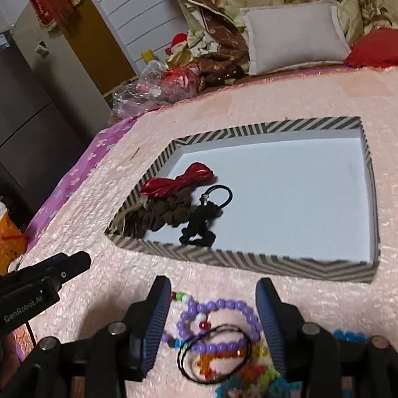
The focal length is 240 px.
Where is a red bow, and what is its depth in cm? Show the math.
Location: (179, 185)
Edges: (140, 190), (211, 170)
Size in the image = √((211 - 140)² + (190 - 170)²) = 74 px
Real size ≈ 10.7 cm
Distance from the camera = focal length × real size / size in the image = 240 × 10.7 / 74 = 34.7 cm
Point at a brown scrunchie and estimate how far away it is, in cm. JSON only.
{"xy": [163, 213], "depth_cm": 30.8}
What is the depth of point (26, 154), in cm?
104.9
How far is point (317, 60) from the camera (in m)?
0.649
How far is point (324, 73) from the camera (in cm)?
48.2
